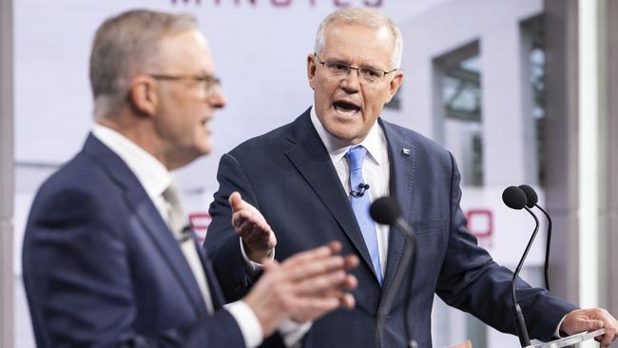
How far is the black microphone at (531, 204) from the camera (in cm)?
442.6
